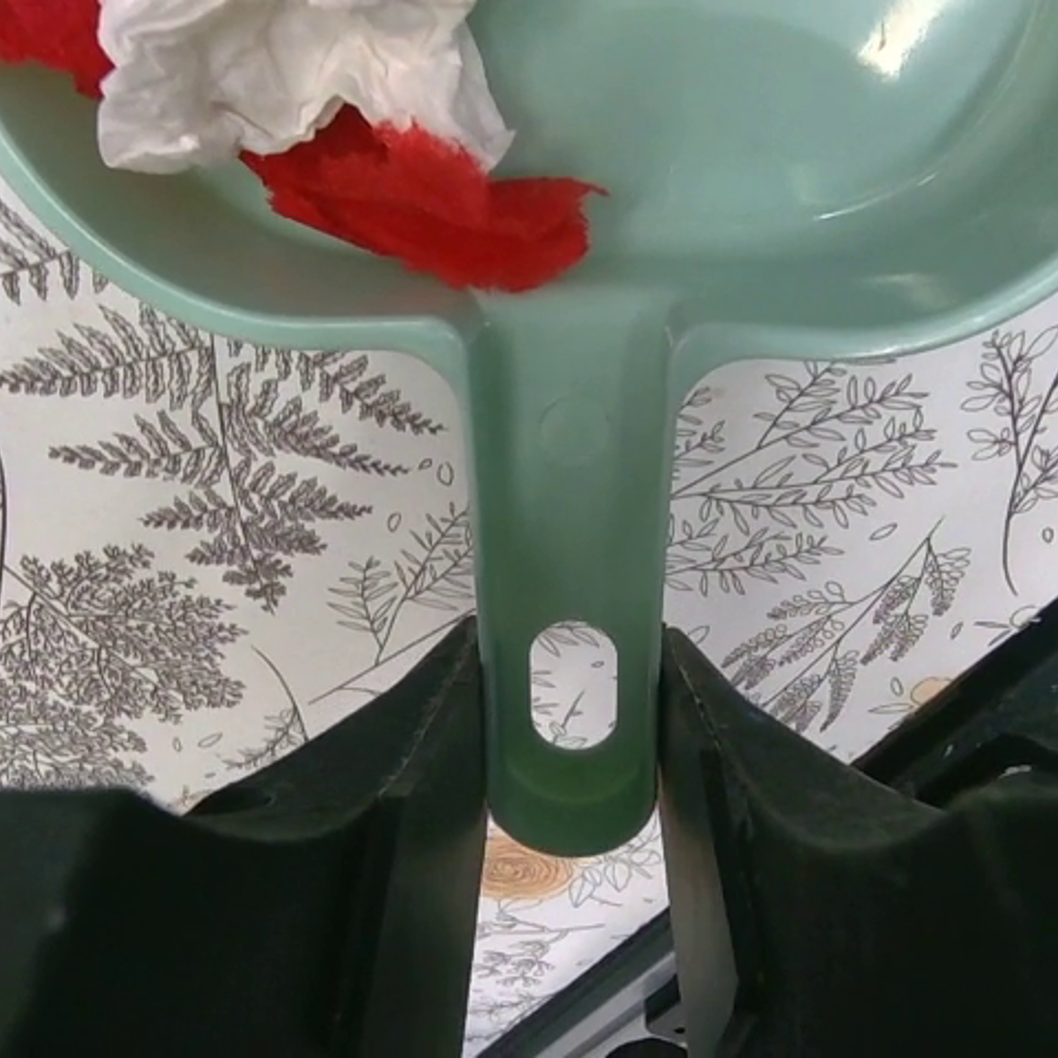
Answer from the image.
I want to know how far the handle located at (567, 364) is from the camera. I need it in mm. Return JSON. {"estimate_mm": 110}
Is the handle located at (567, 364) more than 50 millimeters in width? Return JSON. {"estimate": false}
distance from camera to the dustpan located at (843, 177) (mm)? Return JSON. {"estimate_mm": 121}
